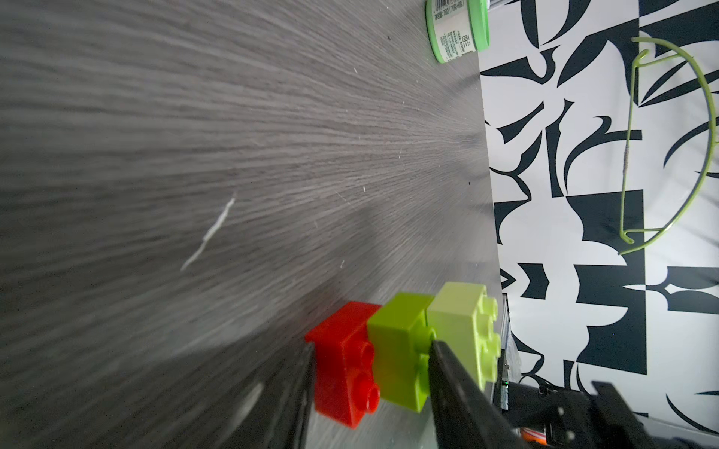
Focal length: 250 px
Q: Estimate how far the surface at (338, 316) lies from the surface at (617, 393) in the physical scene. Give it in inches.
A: That's roughly 9.5 in.
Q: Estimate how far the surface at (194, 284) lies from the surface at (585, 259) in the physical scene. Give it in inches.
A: That's roughly 30.5 in.
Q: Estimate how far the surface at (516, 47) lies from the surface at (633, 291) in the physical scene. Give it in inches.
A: That's roughly 22.8 in.
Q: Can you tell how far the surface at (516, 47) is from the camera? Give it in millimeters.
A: Somewhere near 577 mm.
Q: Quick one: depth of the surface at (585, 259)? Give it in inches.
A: Somewhere near 23.2 in.
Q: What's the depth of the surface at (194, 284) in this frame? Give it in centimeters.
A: About 6.4 cm.
